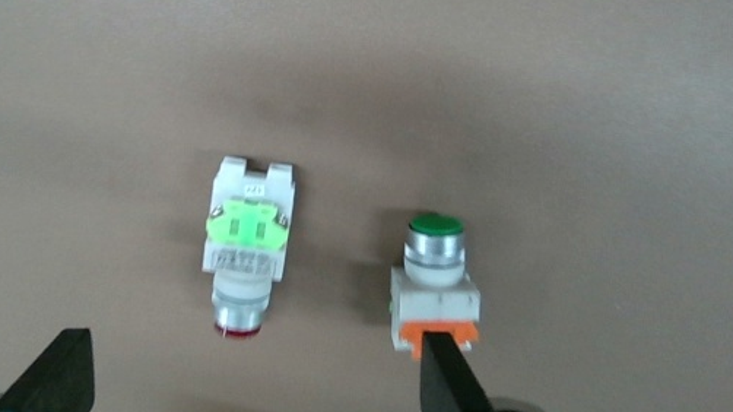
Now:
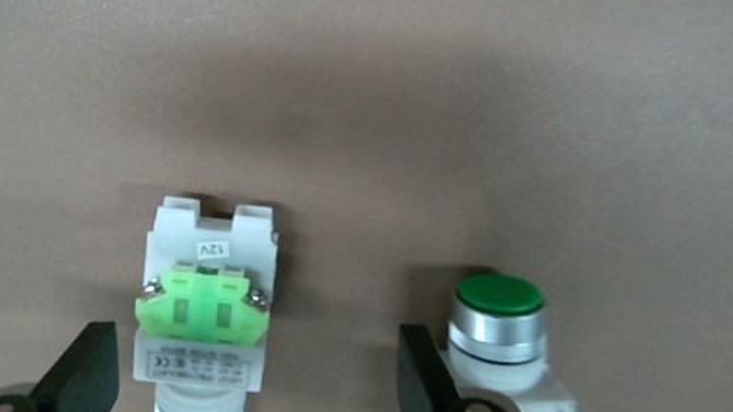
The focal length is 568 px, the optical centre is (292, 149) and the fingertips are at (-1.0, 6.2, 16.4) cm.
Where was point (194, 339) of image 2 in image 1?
[242, 244]
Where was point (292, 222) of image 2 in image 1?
[305, 176]
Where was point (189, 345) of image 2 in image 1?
[238, 248]
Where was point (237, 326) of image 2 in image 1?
[268, 237]
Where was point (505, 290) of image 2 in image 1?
[440, 222]
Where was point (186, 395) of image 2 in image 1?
[235, 281]
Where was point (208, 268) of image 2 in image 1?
[251, 201]
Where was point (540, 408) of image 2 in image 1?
[458, 297]
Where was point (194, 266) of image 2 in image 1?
[243, 200]
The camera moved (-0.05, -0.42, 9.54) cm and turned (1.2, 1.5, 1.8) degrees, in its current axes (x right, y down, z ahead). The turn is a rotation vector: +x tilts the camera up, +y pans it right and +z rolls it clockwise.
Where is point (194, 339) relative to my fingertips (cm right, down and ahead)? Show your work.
In image 1: (242, 244)
Lens distortion: small
With the camera's turn undone = (242, 244) rotated by (-1.2, -1.5, -1.8) degrees = (230, 258)
Parallax in y = 258 - 339 = -81 px
Pixels from centre = 258 - 149 = 109 px
Depth = (focal length · move down - pixels from centre · move ahead) / parallax = (568 · (-0.42) - 109 · 9.54) / (-81) = (-238.56 - 1039.86) / (-81) = -1278.42 / (-81) = 15.8 cm
Right of the camera = (x - centre x) · depth / focal length = (194 - 292) · 15.8 / 568 = -2.7 cm
Down from the camera = (y - centre y) · depth / focal length = (339 - 149) · 15.8 / 568 = 5.3 cm
Offset = (right, down, depth) - fingertips = (-2.7, 5.3, 15.8) - (-1.0, 6.2, 16.4) = (-1.7, -0.9, -0.6) cm
If I closed now, would that point be between the fingertips? maybe
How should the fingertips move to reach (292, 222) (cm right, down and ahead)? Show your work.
In image 1: (305, 176)
Lens distortion: small
With the camera's turn undone = (305, 176) rotated by (-1.2, -1.5, -1.8) degrees = (291, 188)
Parallax in y = 188 - 222 = -34 px
Pixels from centre = 188 - 149 = 39 px
Depth = (focal length · move down - pixels from centre · move ahead) / parallax = (568 · (-0.42) - 39 · 9.54) / (-34) = (-238.56 - 372.06) / (-34) = -610.62 / (-34) = 18.0 cm
Right of the camera = (x - centre x) · depth / focal length = (292 - 292) · 18.0 / 568 = 0.0 cm
Down from the camera = (y - centre y) · depth / focal length = (222 - 149) · 18.0 / 568 = 2.3 cm
Offset = (right, down, depth) - fingertips = (0.0, 2.3, 18.0) - (-1.0, 6.2, 16.4) = (1.0, -3.9, 1.6) cm
If I closed now, would that point be between the fingertips? no
